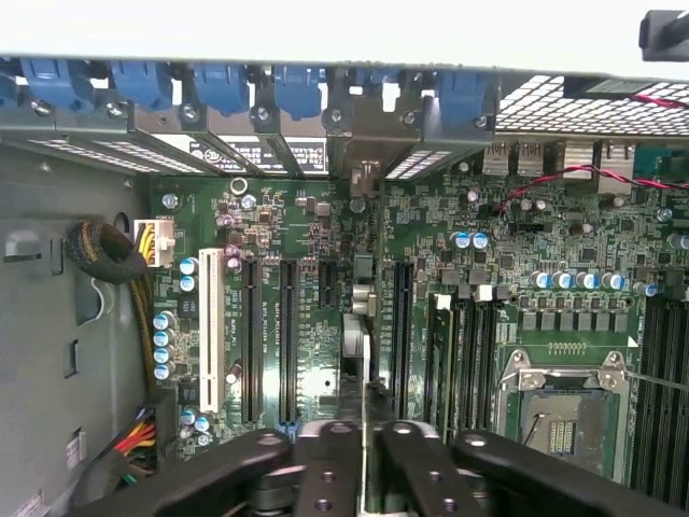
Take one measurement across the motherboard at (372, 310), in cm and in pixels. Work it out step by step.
Actual size ≈ 27.4 cm
Edges: (155, 299), (645, 326)
Size in the image = √((645 - 155)² + (326 - 299)²) = 491 px
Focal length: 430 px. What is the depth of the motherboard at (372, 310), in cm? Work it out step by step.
Distance from the camera = focal length · actual size / size in the image = 430 · 27.4 / 491 = 24.0 cm
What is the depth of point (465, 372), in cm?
23.6
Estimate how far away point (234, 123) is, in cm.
12.1
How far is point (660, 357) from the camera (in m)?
0.237
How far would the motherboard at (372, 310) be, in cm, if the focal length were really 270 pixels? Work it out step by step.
Distance from the camera = focal length · actual size / size in the image = 270 · 27.4 / 491 = 15.1 cm
